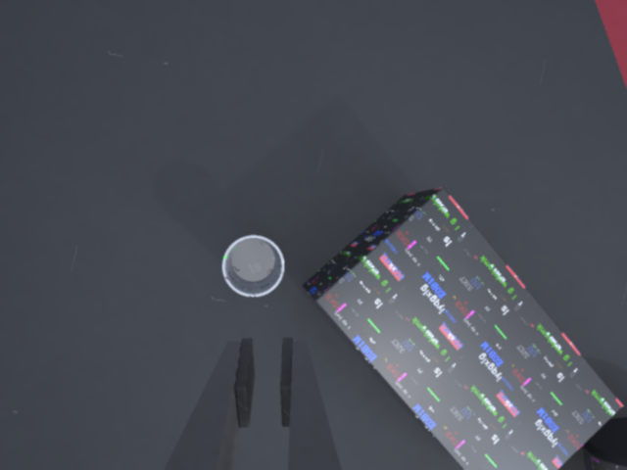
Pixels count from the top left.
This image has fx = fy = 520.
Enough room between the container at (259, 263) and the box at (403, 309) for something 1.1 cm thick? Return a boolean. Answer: true
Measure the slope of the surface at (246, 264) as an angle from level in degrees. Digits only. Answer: 0
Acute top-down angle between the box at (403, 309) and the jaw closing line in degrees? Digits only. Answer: 50
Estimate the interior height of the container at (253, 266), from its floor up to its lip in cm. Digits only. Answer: 6.3
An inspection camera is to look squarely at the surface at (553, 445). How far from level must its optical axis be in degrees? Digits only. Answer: 90
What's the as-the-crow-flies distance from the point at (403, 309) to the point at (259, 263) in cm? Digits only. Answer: 12.5
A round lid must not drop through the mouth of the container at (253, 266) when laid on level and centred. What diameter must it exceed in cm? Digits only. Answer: 3.7
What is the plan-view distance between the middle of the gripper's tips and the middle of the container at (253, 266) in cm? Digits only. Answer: 0.7
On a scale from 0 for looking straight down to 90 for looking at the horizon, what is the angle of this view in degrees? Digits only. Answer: 7
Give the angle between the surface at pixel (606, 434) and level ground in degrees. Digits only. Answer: 90
